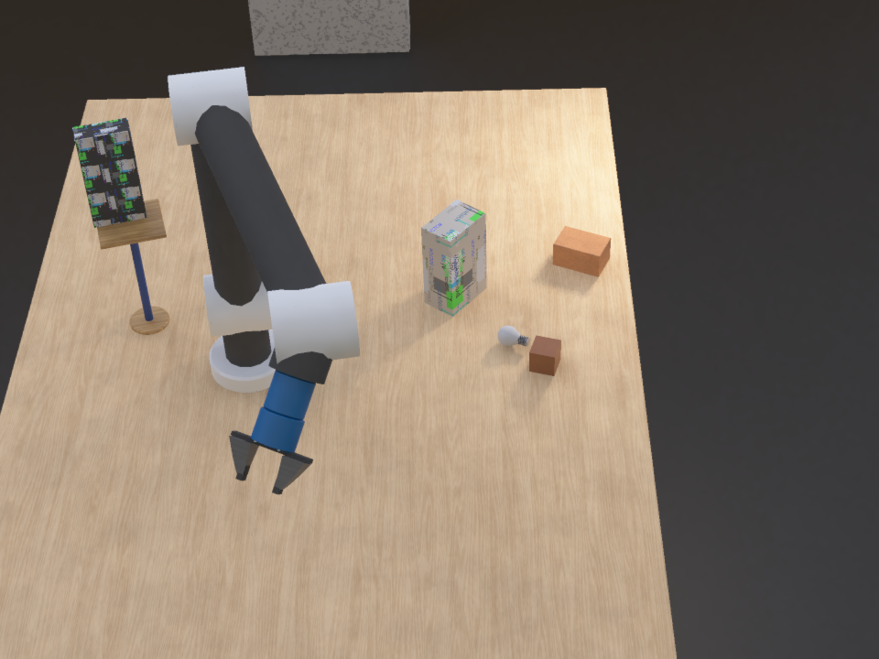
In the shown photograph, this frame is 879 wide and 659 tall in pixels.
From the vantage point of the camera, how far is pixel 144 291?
9.112 ft

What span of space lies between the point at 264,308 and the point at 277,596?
472 millimetres

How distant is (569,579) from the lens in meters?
2.397

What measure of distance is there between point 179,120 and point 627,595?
926mm

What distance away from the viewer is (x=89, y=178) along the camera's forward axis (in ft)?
8.556

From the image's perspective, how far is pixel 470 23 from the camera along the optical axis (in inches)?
185.93

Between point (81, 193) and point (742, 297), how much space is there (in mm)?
1563

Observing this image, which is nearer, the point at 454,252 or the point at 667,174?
the point at 454,252

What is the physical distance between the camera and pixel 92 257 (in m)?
2.965

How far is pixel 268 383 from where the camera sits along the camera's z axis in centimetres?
269.5

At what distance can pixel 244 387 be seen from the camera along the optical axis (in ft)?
8.815

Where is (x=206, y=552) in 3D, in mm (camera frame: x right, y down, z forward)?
(-346, 331, 2455)

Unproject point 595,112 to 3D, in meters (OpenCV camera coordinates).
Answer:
(0.307, -0.427, 3.246)

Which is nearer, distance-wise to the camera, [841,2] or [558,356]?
[558,356]

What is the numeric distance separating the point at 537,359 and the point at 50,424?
0.794m

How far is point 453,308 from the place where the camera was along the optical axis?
2809 millimetres

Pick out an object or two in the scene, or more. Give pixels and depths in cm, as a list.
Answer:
- block (545, 355): 268.1 cm

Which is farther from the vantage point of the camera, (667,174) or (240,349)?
(667,174)
